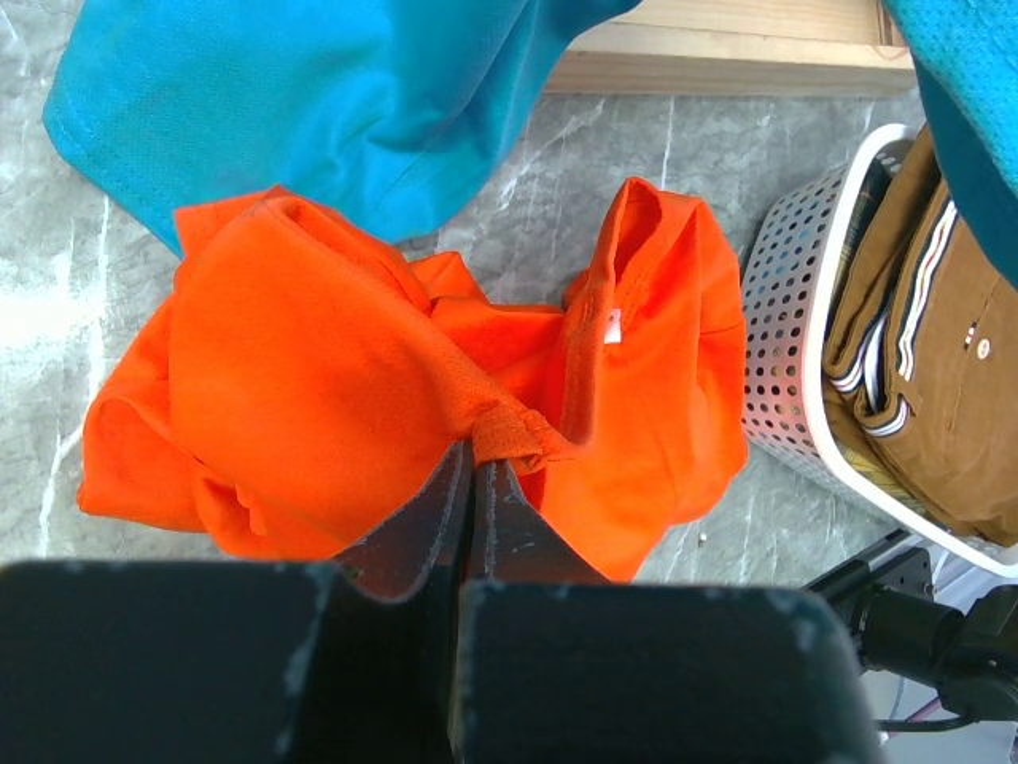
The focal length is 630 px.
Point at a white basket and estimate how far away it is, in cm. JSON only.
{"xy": [789, 277], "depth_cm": 38.4}
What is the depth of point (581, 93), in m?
0.369
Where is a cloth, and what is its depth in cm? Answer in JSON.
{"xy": [291, 397], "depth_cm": 16.9}
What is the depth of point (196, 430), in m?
0.176
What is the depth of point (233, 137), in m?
0.245
